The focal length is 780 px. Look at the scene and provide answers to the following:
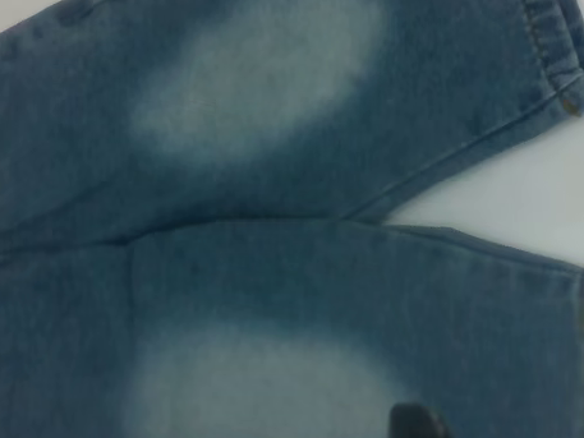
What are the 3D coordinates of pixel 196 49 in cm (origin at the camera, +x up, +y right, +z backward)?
(10.5, -5.9, -48.6)

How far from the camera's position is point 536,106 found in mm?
391

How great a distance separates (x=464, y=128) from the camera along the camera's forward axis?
0.40 m

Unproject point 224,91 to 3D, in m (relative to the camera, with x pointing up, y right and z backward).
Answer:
(0.076, -0.040, -0.467)

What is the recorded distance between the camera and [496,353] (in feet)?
1.18

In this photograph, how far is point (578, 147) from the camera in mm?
378

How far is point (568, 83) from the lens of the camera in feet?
1.27

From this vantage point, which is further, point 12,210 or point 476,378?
point 12,210

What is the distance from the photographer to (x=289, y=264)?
410mm

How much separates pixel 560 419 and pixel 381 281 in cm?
10.4

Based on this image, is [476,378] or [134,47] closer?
[476,378]

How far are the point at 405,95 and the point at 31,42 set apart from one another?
0.912 feet

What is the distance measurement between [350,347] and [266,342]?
0.05 metres

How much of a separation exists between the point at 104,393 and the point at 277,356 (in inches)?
4.21

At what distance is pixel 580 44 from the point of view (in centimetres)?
39.4

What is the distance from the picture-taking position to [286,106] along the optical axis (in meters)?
0.45

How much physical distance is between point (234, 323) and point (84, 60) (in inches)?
8.66

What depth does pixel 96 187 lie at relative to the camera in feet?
1.58

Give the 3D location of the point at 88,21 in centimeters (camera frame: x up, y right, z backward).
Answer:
(13.3, -13.6, -53.1)

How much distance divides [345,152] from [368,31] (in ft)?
0.24
